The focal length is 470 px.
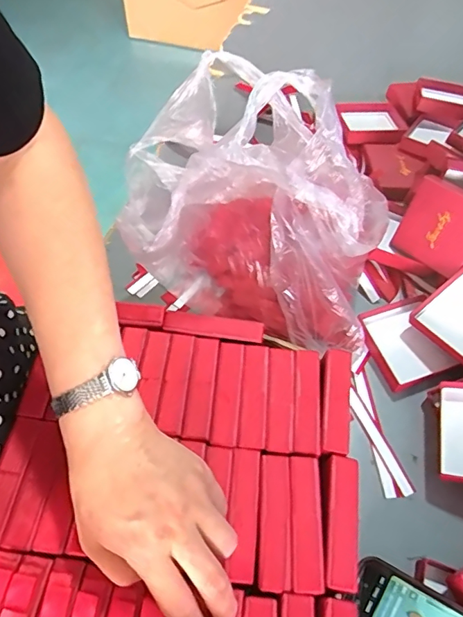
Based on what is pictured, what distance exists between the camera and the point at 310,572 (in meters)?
0.324

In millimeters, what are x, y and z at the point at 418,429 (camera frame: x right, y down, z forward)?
(194, 125, 489)

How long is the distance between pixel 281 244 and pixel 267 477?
20.2 centimetres

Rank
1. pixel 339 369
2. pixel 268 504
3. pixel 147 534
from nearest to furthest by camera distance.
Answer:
pixel 147 534 < pixel 268 504 < pixel 339 369

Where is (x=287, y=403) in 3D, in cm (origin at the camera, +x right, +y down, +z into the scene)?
(4.7, 7.8, 39.0)

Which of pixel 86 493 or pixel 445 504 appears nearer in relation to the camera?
pixel 86 493

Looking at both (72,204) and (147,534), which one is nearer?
(147,534)

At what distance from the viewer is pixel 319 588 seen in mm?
318

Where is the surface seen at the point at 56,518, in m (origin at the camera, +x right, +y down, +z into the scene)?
(-0.125, 0.150, 0.336)

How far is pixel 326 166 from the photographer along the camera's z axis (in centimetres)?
36.9

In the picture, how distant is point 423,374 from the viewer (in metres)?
0.506

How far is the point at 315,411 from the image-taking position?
385 millimetres

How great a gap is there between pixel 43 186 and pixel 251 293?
28.3 cm

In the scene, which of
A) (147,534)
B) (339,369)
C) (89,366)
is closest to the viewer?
(147,534)

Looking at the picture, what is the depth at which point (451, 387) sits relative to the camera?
18.72 inches

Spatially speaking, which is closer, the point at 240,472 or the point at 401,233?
the point at 240,472

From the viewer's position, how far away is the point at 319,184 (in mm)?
381

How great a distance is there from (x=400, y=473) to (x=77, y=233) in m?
0.372

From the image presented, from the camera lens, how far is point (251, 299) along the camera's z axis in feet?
1.748

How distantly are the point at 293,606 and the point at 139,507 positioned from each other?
0.128 m

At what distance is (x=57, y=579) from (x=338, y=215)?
1.124ft

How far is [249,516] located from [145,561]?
0.306 feet

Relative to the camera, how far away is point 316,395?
1.291ft
